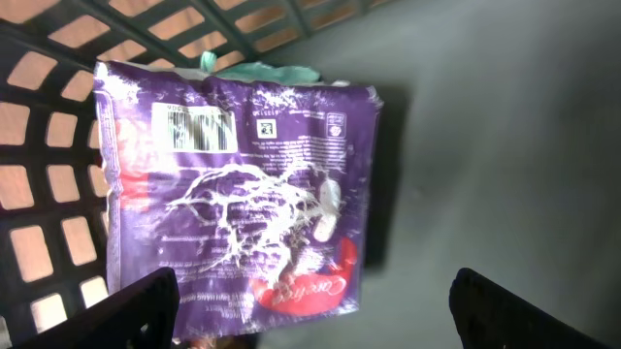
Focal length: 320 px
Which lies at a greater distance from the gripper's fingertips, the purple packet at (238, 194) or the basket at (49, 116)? basket
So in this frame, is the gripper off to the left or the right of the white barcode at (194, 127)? right
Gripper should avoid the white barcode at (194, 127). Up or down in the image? down
